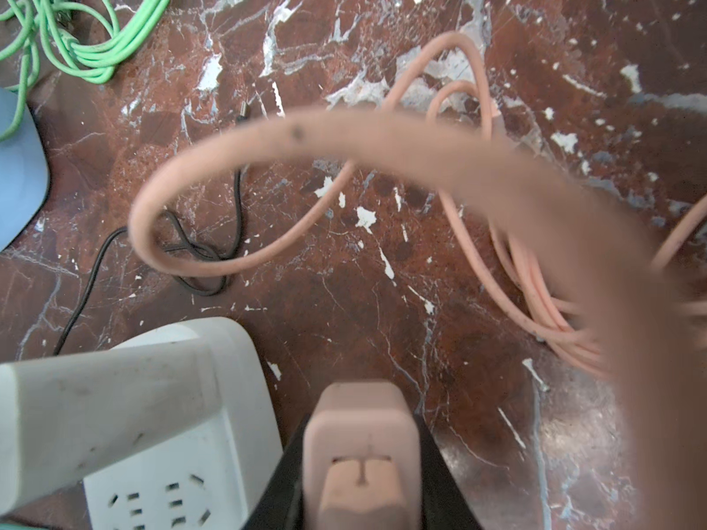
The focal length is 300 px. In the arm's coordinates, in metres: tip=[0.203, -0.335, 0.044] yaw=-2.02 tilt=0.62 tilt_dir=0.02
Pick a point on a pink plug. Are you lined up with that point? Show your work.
Pink plug: pixel (359, 422)
Going straight down, the gripper lands at: (389, 396)
Error right in the image ≈ 0.009 m, ignoring height (the point only appears left of the landing spot because of the viewpoint)
Error up in the image ≈ 0.016 m, ignoring height (the point only appears below the landing spot because of the viewpoint)
Image right, in the arm's axes = (cos(yaw), sin(yaw)) = (cos(-2.02), sin(-2.02)) = (-0.434, -0.901)
Image up, in the arm's axes = (-sin(yaw), cos(yaw)) = (0.901, -0.434)
Move = error right × image right + error up × image up = 0.009 × (-0.434, -0.901) + 0.016 × (0.901, -0.434) = (0.011, -0.015) m
Target = tip + move = (0.203, -0.335) + (0.011, -0.015) = (0.214, -0.350) m
Distance to move = √(0.011² + (-0.015)²) = 0.019 m
Lined up (within 0.02 m)? 0.019 < 0.02, so yes
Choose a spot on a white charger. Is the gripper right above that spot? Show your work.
White charger: pixel (72, 414)
Going straight down, the gripper lands at: (389, 396)
Error right in the image ≈ -0.066 m
Error up in the image ≈ 0.013 m, ignoring height (the point only appears below the landing spot because of the viewpoint)
Image right, in the arm's axes = (cos(yaw), sin(yaw)) = (cos(-2.02), sin(-2.02)) = (-0.434, -0.901)
Image up, in the arm's axes = (-sin(yaw), cos(yaw)) = (0.901, -0.434)
Move = error right × image right + error up × image up = -0.066 × (-0.434, -0.901) + 0.013 × (0.901, -0.434) = (0.040, 0.054) m
Target = tip + move = (0.203, -0.335) + (0.040, 0.054) = (0.243, -0.281) m
Distance to move = √(0.040² + 0.054²) = 0.067 m
Lined up (within 0.02 m)? 0.067 ≥ 0.02, so no
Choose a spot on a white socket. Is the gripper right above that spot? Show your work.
White socket: pixel (218, 458)
Going straight down, the gripper lands at: (389, 396)
Error right in the image ≈ -0.064 m
Error up in the image ≈ -0.020 m
Image right, in the arm's axes = (cos(yaw), sin(yaw)) = (cos(-2.02), sin(-2.02)) = (-0.434, -0.901)
Image up, in the arm's axes = (-sin(yaw), cos(yaw)) = (0.901, -0.434)
Move = error right × image right + error up × image up = -0.064 × (-0.434, -0.901) + (-0.020) × (0.901, -0.434) = (0.010, 0.066) m
Target = tip + move = (0.203, -0.335) + (0.010, 0.066) = (0.213, -0.269) m
Distance to move = √(0.010² + 0.066²) = 0.067 m
Lined up (within 0.02 m)? 0.067 ≥ 0.02, so no
